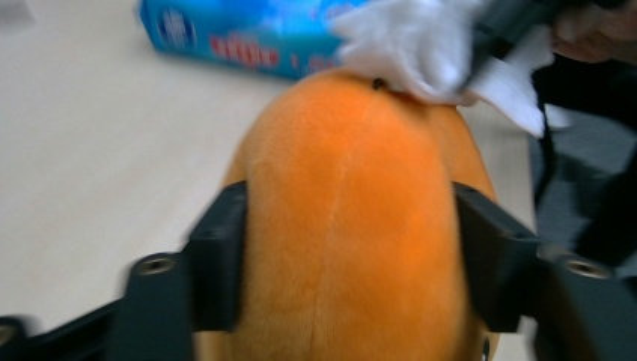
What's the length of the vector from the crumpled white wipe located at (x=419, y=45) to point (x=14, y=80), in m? Approx. 0.319 m
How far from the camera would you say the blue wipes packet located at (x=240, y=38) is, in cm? Approx. 26.7 cm
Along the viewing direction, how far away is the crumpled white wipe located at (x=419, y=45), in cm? Approx. 10.2 cm
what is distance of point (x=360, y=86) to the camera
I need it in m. Approx. 0.093 m
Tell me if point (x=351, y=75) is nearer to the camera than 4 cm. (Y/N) N
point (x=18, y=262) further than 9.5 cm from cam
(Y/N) Y
